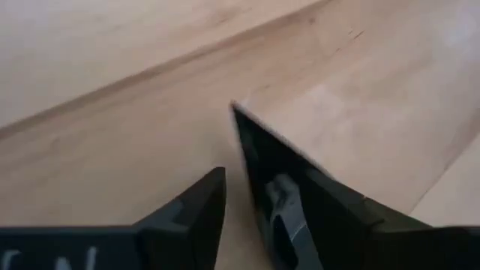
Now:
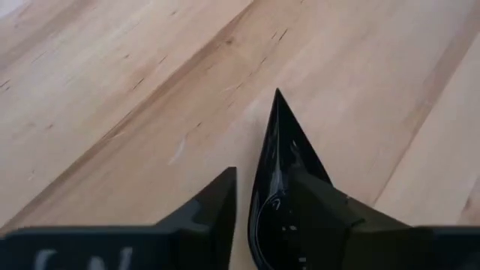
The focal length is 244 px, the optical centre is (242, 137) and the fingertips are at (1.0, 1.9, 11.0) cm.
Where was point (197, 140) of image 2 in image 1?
[262, 101]
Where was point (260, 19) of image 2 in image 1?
[343, 12]
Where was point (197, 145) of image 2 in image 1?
[261, 106]
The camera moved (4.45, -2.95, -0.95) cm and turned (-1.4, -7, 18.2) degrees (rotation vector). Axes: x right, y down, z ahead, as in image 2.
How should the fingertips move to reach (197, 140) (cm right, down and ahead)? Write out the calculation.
In image 1: (262, 101)
Lens distortion: small
Corrected for the turn = (262, 101) rotated by (1.4, 7, -18.2) degrees = (279, 85)
Shift in x = 279 - 197 = 82 px
Pixels from centre = 279 - 242 = 37 px
Depth = (focal length · move right - pixels from centre · move ahead) / shift = (244 · 4.45 - 37 · (-0.95)) / 82 = (1085.8 - (-35.15)) / 82 = 1120.95 / 82 = 13.7 cm
Right of the camera = (x - centre x) · depth / focal length = (197 - 242) · 13.7 / 244 = -2.5 cm
Down from the camera = (y - centre y) · depth / focal length = (140 - 137) · 13.7 / 244 = 0.2 cm
Offset = (right, down, depth) - fingertips = (-2.5, 0.2, 13.7) - (1.0, 1.9, 11.0) = (-3.5, -1.7, 2.7) cm
Between the fingers? no
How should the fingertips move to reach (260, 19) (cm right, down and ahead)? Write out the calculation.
In image 1: (343, 12)
Lens distortion: small
Corrected for the turn = (343, 12) rotated by (1.4, 7, -18.2) degrees = (332, -34)
Shift in x = 332 - 260 = 72 px
Pixels from centre = 332 - 242 = 90 px
Depth = (focal length · move right - pixels from centre · move ahead) / shift = (244 · 4.45 - 90 · (-0.95)) / 72 = (1085.8 - (-85.5)) / 72 = 1171.3 / 72 = 16.3 cm
Right of the camera = (x - centre x) · depth / focal length = (260 - 242) · 16.3 / 244 = 1.2 cm
Down from the camera = (y - centre y) · depth / focal length = (19 - 137) · 16.3 / 244 = -7.9 cm
Offset = (right, down, depth) - fingertips = (1.2, -7.9, 16.3) - (1.0, 1.9, 11.0) = (0.2, -9.8, 5.3) cm
Between the fingers? no
